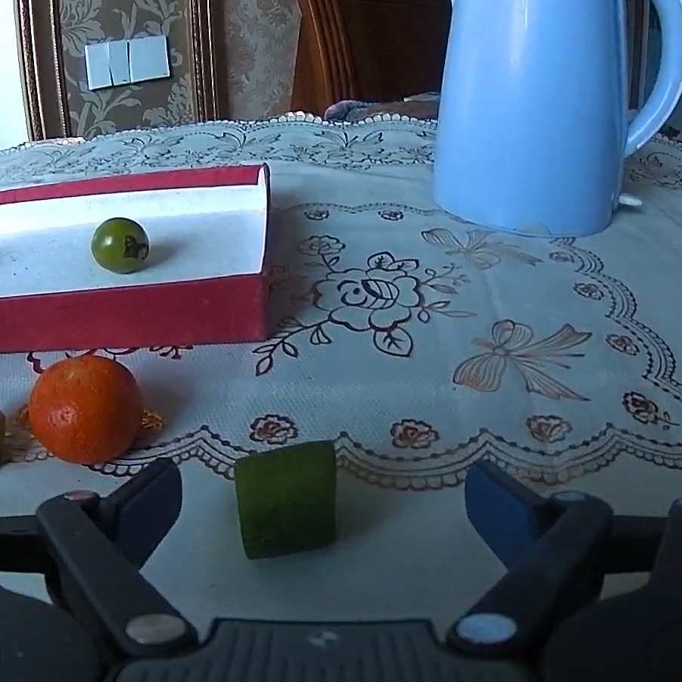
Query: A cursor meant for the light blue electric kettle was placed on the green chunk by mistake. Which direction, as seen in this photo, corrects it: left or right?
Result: Right.
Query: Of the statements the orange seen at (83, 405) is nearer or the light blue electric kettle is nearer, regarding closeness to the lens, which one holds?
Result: The orange is nearer.
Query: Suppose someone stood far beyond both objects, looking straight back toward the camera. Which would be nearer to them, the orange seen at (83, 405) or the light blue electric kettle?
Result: The light blue electric kettle.
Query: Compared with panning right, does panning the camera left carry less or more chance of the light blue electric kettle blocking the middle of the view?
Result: Less.
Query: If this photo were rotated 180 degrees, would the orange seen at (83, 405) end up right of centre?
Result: Yes.
